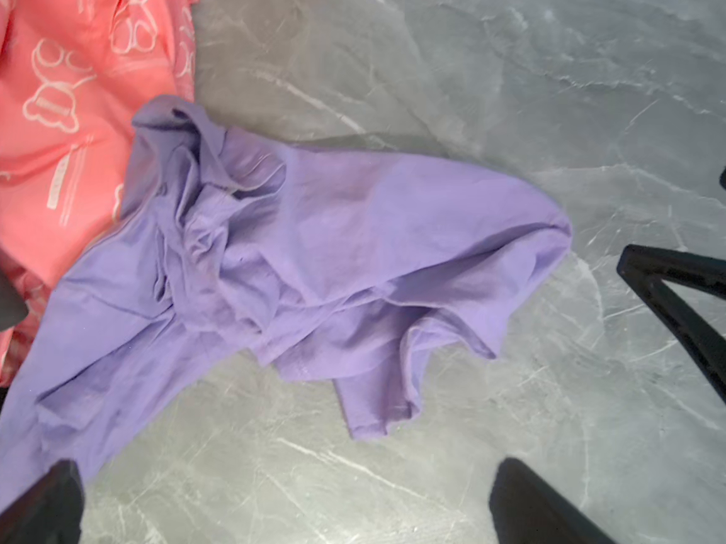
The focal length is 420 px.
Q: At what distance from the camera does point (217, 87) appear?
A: 0.355 metres
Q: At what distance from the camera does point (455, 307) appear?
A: 0.317 metres
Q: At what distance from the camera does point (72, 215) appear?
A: 0.237 metres
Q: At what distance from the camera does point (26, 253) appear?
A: 0.234 metres
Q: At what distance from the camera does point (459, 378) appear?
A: 0.381 metres
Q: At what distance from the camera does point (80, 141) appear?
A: 0.231 metres
